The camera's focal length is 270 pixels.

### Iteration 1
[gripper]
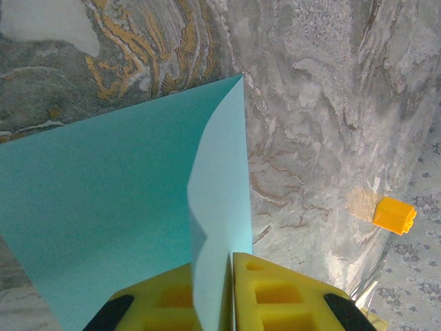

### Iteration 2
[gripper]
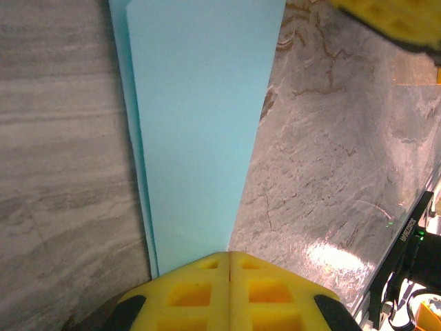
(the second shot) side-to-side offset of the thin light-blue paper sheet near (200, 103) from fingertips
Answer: 8 millimetres left to line up with the thin light-blue paper sheet near (200, 103).
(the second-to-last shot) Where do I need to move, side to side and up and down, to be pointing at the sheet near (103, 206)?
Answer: 41 millimetres left and 21 millimetres up should do it.
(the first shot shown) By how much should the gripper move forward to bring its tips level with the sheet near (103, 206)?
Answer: I'd say 5 millimetres.
